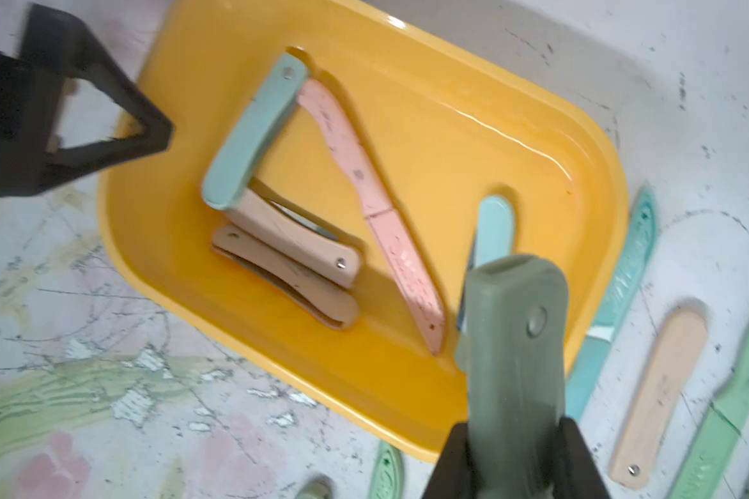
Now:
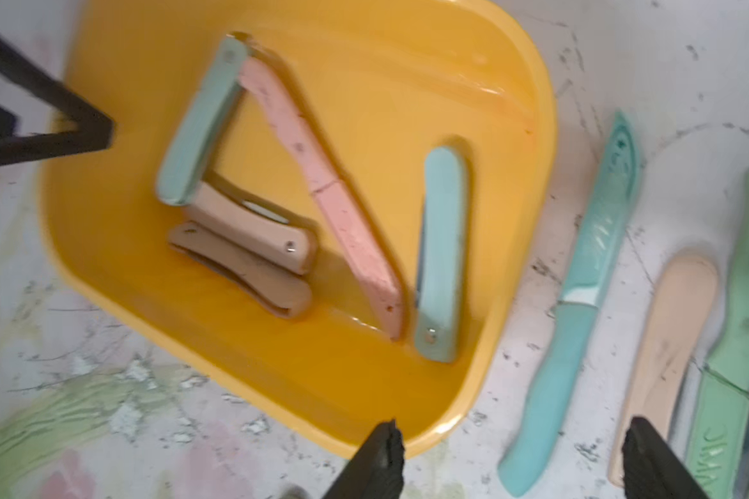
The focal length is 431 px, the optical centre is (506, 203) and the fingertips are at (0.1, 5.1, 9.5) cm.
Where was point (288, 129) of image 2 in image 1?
[348, 155]
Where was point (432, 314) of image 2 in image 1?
[475, 336]
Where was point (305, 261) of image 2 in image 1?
[354, 278]
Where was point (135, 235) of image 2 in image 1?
[179, 234]
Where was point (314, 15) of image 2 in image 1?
[381, 53]
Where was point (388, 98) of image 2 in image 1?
[445, 141]
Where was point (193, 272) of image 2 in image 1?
[241, 277]
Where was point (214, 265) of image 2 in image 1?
[263, 272]
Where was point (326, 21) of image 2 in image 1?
[392, 61]
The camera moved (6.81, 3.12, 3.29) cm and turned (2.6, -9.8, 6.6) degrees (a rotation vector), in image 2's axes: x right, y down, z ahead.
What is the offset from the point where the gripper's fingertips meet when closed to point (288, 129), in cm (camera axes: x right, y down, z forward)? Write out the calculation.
Same point in image 1: (348, 155)
Lens distortion: small
With the camera's turn undone = (348, 155) rotated by (-2.6, 9.8, -6.6) degrees = (425, 190)
Disparity in x = 425 − 288 = 137 px
Pixels from centre = 425 − 506 = -81 px
Depth = (focal length × move right − pixels from centre × move ahead) / disparity = (431 × 6.81 − (-81) × 3.29) / 137 = (2935.11 − (-266.49)) / 137 = 3201.6 / 137 = 23.4 cm
Right of the camera ≈ -11.8 cm
Down from the camera ≈ -3.8 cm
Offset = (right, down, depth) − fingertips = (-11.8, -3.8, 23.4) − (0.1, 5.1, 9.5) = (-11.9, -8.9, 13.9) cm
Between the fingers? no
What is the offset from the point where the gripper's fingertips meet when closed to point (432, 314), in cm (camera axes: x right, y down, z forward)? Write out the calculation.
Same point in image 1: (475, 336)
Lens distortion: small
With the camera's turn undone = (475, 336) rotated by (-2.6, 9.8, -6.6) degrees = (566, 357)
Disparity in x = 566 − 432 = 134 px
Pixels from centre = 566 − 506 = 60 px
Depth = (focal length × move right − pixels from centre × move ahead) / disparity = (431 × 6.81 − 60 × 3.29) / 134 = (2935.11 − 197.4) / 134 = 2737.71 / 134 = 20.4 cm
Right of the camera ≈ -3.5 cm
Down from the camera ≈ 4.9 cm
Offset = (right, down, depth) − fingertips = (-3.5, 4.9, 20.4) − (0.1, 5.1, 9.5) = (-3.6, -0.2, 10.9) cm
Between the fingers? no
